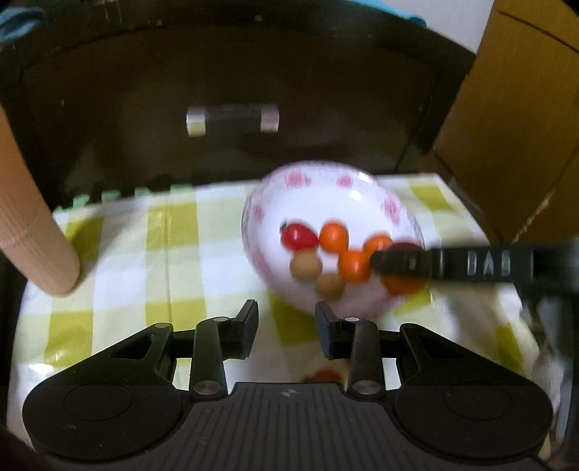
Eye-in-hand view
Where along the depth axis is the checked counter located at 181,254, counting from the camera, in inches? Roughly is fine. 10
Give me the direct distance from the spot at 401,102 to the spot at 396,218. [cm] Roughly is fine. 14
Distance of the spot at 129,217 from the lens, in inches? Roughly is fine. 10
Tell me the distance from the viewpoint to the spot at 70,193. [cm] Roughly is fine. 26
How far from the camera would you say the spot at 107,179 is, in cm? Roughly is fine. 26
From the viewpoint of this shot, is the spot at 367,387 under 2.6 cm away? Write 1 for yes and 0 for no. 0
